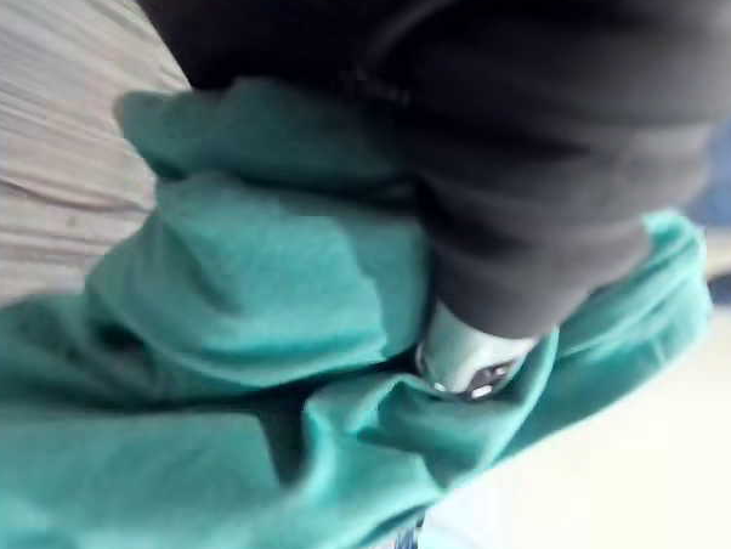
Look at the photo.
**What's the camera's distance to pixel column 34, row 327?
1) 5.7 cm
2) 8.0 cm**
2)

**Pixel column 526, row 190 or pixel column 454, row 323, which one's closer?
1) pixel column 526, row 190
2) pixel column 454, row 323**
1)

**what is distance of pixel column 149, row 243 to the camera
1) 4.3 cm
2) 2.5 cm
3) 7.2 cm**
3)

